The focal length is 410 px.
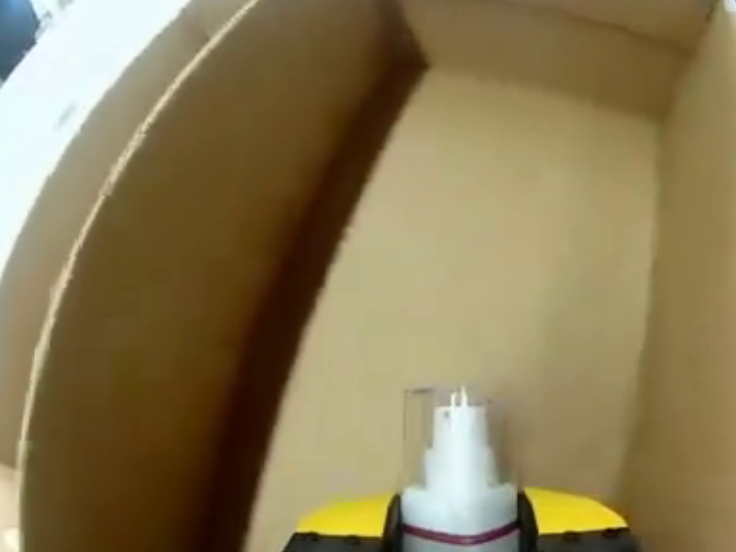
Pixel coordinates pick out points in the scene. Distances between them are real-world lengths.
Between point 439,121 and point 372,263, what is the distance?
3.08 inches

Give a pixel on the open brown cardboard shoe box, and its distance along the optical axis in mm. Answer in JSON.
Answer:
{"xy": [485, 242], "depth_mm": 153}

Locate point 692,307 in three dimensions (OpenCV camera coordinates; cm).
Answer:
(9.7, 0.8, 9.3)

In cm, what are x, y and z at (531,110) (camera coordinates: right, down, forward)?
(7.6, -8.4, 17.7)

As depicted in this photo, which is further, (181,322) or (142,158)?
(181,322)

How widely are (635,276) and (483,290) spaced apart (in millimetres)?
64

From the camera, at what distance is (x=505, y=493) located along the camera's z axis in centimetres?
9.2

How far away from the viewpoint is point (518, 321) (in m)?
0.139

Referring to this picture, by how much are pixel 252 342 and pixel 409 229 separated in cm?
7.6

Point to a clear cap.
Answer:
(420, 418)

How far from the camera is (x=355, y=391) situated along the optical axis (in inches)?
5.52

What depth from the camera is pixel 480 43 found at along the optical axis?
0.174 metres

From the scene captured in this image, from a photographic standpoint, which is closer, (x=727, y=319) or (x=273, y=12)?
(x=727, y=319)

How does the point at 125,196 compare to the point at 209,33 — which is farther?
the point at 209,33

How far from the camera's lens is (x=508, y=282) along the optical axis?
0.145 metres

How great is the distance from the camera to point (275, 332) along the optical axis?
6.11 inches

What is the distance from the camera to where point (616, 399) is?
0.396 ft

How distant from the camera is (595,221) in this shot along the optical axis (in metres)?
0.148

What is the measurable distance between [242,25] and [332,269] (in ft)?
0.320
